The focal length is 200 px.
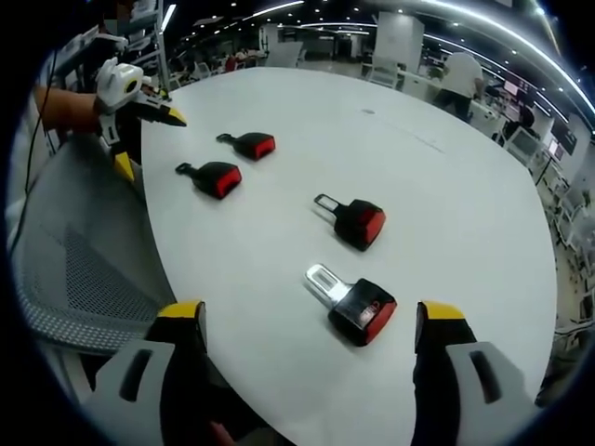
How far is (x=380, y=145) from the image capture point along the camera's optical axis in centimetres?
40.3

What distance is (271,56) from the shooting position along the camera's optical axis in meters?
1.130

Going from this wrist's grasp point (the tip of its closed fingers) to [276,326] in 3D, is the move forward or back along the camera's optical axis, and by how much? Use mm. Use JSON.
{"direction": "forward", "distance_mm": 37}

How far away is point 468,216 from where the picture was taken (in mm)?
269

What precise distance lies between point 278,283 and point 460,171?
50.8 cm

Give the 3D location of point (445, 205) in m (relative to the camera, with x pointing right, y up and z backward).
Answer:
(0.251, 0.029, -0.281)

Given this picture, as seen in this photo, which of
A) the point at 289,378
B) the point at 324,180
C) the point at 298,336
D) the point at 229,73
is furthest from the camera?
the point at 229,73

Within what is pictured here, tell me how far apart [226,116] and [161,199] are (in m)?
0.316

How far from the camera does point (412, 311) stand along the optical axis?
0.555ft

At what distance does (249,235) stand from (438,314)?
0.675 ft

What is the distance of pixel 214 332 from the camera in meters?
0.153

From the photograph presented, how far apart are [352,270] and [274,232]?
100mm

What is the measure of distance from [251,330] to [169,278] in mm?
115

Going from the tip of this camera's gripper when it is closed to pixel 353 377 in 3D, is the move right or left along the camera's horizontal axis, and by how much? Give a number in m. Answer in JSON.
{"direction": "right", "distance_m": 0.041}

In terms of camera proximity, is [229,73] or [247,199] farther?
[229,73]

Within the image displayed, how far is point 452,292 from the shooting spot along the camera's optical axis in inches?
7.04

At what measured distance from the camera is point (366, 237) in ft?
0.679

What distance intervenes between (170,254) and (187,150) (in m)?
0.258

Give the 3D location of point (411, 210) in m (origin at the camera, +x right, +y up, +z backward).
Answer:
(0.164, 0.018, -0.267)

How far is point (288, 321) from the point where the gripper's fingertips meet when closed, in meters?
0.053

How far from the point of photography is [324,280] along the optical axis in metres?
0.193

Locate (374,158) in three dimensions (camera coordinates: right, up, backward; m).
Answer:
(0.141, 0.128, -0.360)

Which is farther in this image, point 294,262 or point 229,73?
point 229,73

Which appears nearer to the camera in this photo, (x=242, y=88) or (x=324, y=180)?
(x=324, y=180)

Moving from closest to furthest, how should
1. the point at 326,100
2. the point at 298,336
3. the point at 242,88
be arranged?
the point at 298,336, the point at 326,100, the point at 242,88

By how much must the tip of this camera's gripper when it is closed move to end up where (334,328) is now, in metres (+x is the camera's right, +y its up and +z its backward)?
(0.025, -0.036, -0.037)

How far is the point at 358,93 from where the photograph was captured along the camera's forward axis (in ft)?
2.085
